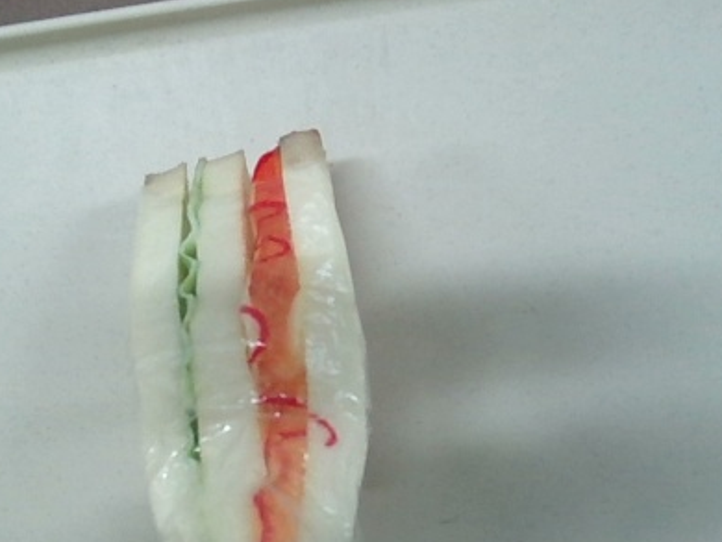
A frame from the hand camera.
Depth estimate for the point at 597,302, please.
[a] 40.3 in
[b] 19.4 in
[c] 9.4 in
[d] 4.5 in
-> c
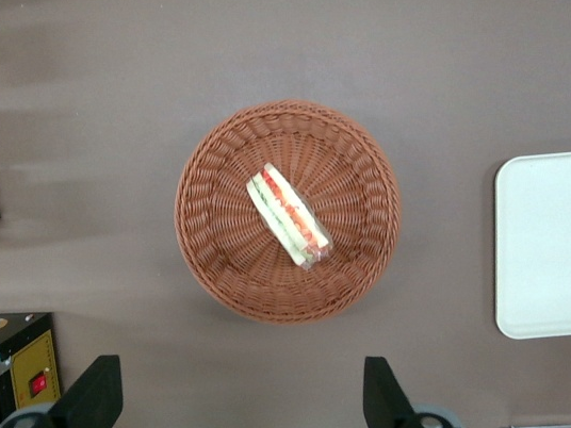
Depth estimate for the point at 253,325, please.
[a] 11.4 in
[b] 24.1 in
[c] 5.4 in
[d] 2.5 in
-> b
